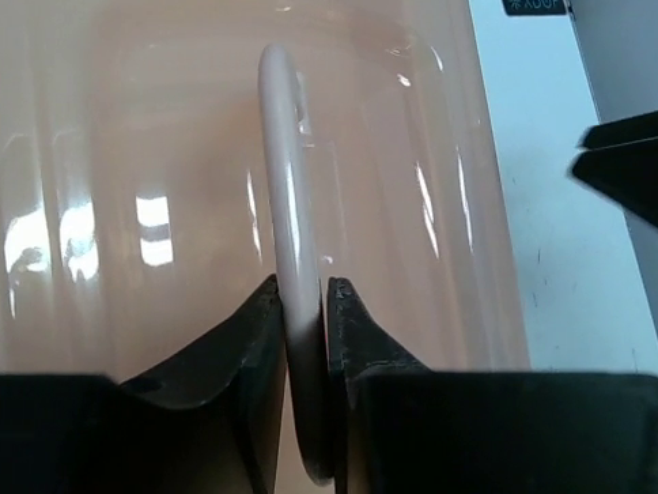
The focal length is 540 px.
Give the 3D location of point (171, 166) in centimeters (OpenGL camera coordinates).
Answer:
(-6.5, 3.3, -22.1)

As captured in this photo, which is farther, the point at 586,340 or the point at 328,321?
the point at 586,340

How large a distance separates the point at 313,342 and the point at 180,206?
12.0 centimetres

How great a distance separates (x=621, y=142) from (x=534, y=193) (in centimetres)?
27.3

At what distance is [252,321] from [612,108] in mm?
688

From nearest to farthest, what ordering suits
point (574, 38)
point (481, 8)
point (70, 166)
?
point (70, 166), point (481, 8), point (574, 38)

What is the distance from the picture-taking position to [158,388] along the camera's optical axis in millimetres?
74

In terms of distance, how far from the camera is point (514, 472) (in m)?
0.031

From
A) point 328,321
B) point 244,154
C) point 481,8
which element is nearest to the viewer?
point 328,321

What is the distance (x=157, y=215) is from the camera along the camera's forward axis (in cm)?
21.4

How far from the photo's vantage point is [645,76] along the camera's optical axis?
61.7 cm

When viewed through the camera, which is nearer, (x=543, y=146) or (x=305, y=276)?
(x=305, y=276)

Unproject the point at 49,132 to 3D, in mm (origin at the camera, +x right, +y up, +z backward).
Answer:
(-109, 45, -206)

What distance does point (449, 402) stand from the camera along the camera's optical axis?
3.3 cm

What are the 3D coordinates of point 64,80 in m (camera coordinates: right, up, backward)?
(-0.107, 0.067, -0.211)

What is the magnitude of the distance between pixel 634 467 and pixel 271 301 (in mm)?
96

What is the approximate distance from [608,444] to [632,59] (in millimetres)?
724

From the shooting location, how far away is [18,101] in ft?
0.662

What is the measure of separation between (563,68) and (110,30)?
532 millimetres

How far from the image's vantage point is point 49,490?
0.032m

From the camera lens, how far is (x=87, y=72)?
21.6cm

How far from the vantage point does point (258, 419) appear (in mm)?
90

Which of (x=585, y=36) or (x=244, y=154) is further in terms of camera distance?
(x=585, y=36)
